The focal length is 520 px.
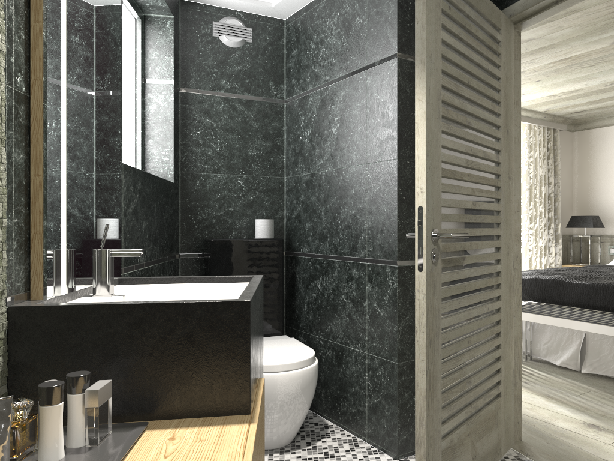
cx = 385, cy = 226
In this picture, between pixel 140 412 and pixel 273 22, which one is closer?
pixel 140 412

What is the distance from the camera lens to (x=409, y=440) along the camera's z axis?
2.88 meters

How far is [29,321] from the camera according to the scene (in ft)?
4.53

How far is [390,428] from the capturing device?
113 inches

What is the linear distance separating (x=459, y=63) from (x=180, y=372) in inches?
68.9

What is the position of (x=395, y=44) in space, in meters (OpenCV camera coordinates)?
(0.05, -0.99, 2.84)

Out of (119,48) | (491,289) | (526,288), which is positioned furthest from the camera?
(526,288)

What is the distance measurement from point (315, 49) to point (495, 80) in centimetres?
136

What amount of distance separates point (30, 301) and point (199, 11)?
2752mm

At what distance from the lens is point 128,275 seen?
240 cm

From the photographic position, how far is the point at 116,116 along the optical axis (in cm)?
210

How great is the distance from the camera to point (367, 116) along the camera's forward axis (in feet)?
10.00

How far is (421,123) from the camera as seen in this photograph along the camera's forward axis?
7.05ft

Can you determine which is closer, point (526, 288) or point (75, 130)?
point (75, 130)

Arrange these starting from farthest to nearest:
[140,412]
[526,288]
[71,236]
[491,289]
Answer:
[526,288], [491,289], [71,236], [140,412]

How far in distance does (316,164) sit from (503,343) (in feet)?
5.47

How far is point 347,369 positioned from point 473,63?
1917 millimetres

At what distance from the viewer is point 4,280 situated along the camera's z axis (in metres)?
1.35

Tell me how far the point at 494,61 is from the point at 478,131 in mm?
432

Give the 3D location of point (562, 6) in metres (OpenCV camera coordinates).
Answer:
(0.93, -1.16, 2.75)

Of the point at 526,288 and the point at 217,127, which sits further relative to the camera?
the point at 526,288

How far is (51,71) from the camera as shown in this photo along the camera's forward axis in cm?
152

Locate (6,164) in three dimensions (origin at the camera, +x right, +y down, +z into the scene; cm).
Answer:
(-98, -16, 136)
